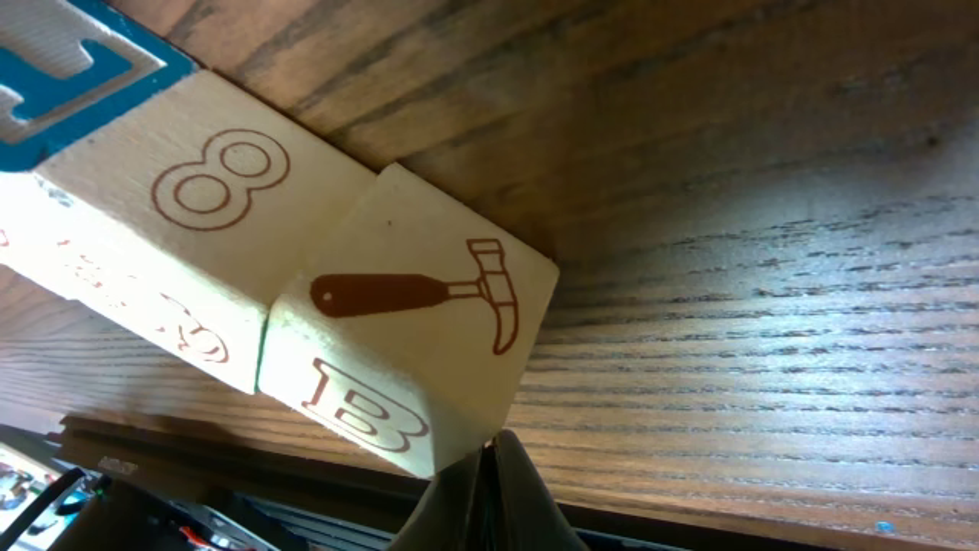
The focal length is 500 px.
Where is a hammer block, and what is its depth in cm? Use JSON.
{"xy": [406, 319], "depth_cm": 6.5}
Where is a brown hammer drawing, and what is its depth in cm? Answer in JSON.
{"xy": [352, 296], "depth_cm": 6.4}
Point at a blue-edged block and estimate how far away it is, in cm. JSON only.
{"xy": [46, 92], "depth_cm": 6.3}
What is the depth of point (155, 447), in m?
0.270
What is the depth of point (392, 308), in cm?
6.5
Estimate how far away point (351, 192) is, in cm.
7.3
